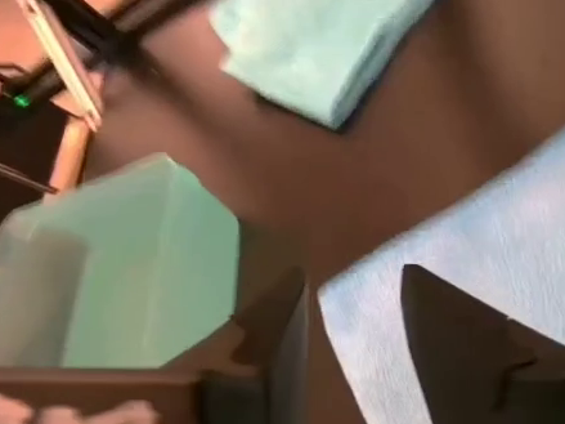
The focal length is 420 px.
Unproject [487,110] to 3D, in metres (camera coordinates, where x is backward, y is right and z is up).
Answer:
(-0.209, 0.107, 0.053)

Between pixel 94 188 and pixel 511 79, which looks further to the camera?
pixel 94 188

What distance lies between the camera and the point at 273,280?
9.87 inches

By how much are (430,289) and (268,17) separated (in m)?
0.30

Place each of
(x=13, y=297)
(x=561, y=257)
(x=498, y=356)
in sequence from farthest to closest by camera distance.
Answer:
(x=13, y=297)
(x=561, y=257)
(x=498, y=356)

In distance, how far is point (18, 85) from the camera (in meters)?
0.60

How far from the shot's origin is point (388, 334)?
0.640 ft

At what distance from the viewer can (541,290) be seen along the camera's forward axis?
0.529 ft

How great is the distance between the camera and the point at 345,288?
0.22m

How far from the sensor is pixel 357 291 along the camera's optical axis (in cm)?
21.4

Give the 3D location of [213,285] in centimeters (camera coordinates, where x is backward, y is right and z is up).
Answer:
(-24.4, -4.0, -4.2)

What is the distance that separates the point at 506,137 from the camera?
0.20m

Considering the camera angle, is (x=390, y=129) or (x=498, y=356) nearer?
(x=498, y=356)

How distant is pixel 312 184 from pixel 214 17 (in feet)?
0.72

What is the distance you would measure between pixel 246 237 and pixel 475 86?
0.537ft

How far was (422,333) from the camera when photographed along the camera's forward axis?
0.09 meters

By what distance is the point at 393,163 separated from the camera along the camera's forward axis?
0.23 metres

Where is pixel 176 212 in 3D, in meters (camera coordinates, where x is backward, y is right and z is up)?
(-0.226, -0.056, 0.000)

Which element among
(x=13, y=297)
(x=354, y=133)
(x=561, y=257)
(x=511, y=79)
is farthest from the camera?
(x=13, y=297)

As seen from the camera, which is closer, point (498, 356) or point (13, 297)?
point (498, 356)

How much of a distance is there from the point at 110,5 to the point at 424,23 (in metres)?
0.41

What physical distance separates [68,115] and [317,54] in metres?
0.38

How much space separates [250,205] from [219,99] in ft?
0.38
